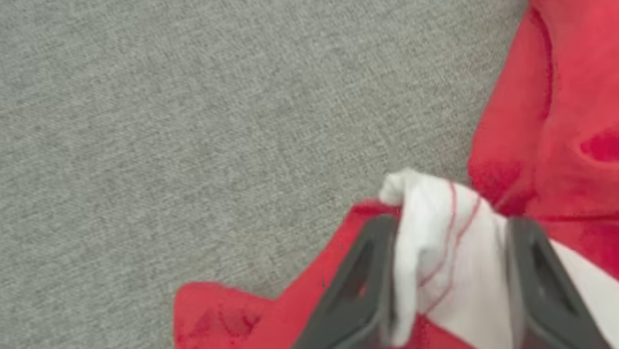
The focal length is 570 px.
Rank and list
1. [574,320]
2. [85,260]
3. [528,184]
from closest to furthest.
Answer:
1. [574,320]
2. [528,184]
3. [85,260]

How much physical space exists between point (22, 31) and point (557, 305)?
173 mm

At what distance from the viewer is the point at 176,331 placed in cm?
13.4

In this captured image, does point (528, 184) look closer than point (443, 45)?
Yes

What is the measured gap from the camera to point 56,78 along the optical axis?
0.585 ft

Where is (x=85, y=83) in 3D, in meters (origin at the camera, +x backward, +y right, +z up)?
(-0.176, -0.061, 0.026)

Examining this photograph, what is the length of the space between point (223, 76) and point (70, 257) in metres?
0.062

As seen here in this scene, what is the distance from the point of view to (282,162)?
0.157 m

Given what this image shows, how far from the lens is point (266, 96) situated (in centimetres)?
16.6

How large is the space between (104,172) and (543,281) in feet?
0.400

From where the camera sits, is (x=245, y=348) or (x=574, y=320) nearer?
(x=574, y=320)

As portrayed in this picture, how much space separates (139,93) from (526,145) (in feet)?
0.356

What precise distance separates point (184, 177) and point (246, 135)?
0.065ft

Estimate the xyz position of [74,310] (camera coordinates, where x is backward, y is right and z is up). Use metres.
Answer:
(-0.150, -0.056, -0.033)

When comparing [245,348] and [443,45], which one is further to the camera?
[443,45]

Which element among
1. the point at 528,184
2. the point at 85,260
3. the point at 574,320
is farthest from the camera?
the point at 85,260

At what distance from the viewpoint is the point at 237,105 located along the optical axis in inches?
6.53

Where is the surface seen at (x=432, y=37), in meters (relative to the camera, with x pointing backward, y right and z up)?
(-0.166, 0.037, 0.041)

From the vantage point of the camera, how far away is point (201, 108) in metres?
0.167

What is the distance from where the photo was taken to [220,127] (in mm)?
164

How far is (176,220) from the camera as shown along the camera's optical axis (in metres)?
0.155

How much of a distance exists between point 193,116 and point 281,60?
1.15 inches

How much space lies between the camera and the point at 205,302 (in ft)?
0.439
